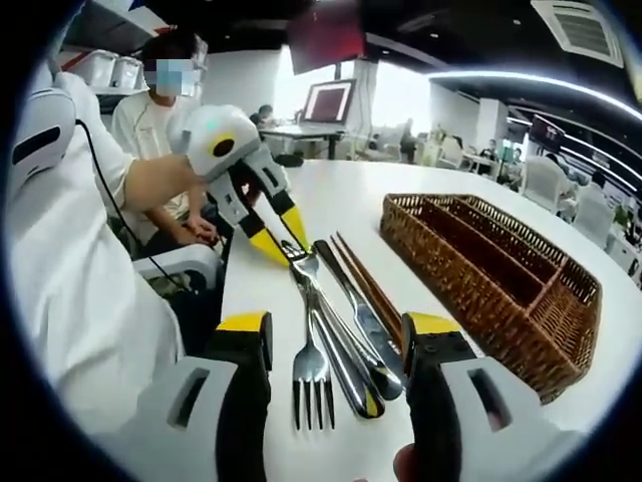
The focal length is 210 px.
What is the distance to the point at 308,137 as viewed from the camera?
71.8 centimetres

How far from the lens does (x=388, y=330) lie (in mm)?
157

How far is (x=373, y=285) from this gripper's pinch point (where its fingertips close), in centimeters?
8.3

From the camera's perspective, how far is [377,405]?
99mm

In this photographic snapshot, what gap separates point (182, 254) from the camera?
0.37 meters

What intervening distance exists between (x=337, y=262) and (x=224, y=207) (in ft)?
0.45

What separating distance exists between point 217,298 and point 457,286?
15.60 inches

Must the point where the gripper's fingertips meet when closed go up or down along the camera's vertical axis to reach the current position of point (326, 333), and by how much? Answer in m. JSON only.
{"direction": "down", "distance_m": 0.029}

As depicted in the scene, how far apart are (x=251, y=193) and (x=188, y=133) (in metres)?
0.11

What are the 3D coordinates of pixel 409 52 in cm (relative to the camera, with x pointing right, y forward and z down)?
(149.6, 289.4, -333.2)

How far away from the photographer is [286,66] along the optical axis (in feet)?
9.77

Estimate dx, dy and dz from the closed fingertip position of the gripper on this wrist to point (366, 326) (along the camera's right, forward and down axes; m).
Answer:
(0.017, 0.034, 0.028)

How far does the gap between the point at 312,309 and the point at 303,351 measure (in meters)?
0.04

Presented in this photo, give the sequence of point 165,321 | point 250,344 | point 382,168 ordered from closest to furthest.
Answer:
point 250,344
point 165,321
point 382,168

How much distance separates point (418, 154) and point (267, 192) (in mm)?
3813

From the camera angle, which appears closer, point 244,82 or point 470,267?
point 470,267

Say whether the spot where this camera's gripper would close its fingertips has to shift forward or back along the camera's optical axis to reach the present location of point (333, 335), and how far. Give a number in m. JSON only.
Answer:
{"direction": "forward", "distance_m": 0.023}

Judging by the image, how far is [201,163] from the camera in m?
0.17

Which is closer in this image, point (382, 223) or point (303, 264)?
point (303, 264)

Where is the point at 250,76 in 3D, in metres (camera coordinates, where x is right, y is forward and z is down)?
(-1.449, 2.906, -2.640)

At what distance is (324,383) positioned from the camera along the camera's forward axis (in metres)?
0.11

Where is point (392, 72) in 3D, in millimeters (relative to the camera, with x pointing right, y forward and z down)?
(1234, 3405, -3113)

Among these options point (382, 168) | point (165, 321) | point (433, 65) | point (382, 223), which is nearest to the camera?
point (165, 321)

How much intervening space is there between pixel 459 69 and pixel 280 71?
11.706ft

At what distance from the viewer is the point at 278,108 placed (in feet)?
10.83

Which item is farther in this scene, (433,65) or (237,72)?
(433,65)

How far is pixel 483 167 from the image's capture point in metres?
3.09
